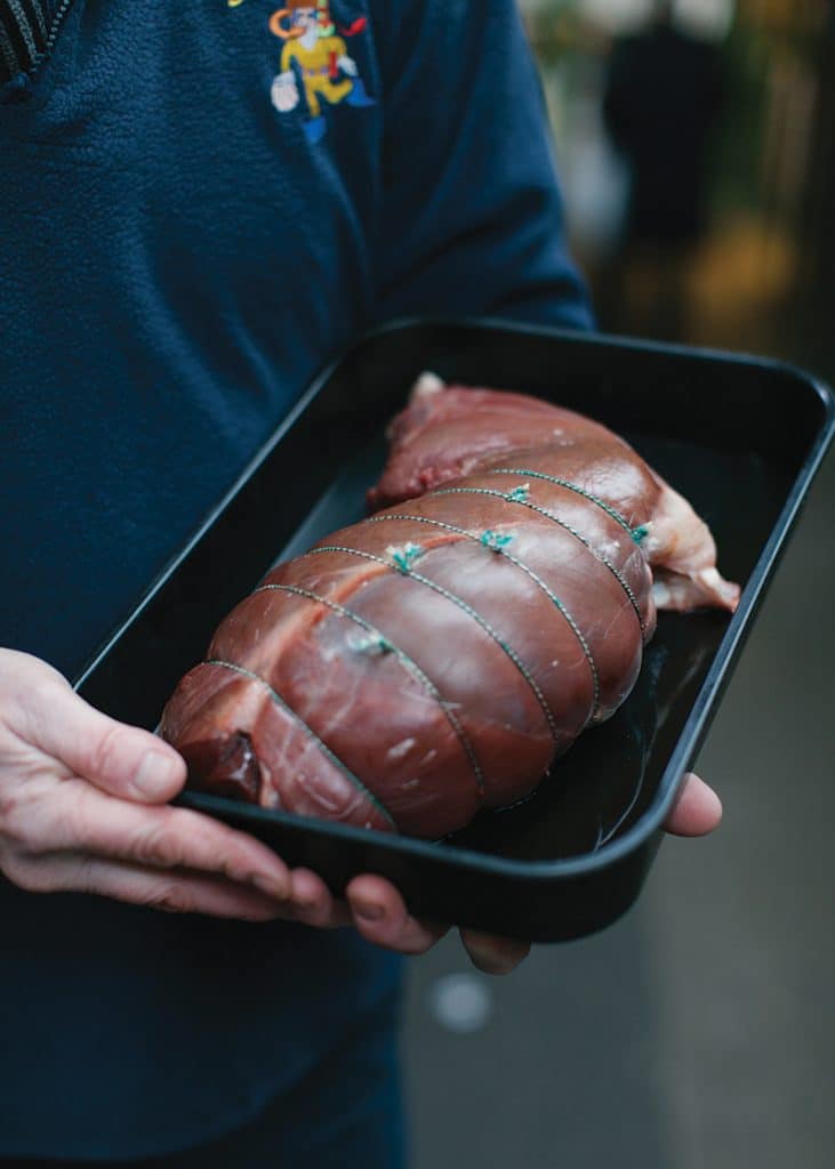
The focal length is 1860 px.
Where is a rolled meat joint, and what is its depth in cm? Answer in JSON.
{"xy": [447, 623], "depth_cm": 73.7}
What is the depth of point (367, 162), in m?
0.908
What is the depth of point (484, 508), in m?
0.793
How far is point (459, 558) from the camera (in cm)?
76.1
